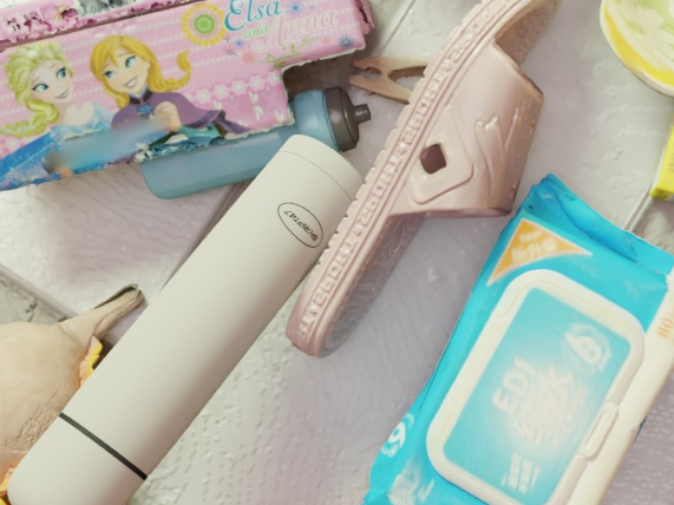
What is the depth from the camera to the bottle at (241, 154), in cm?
61.2
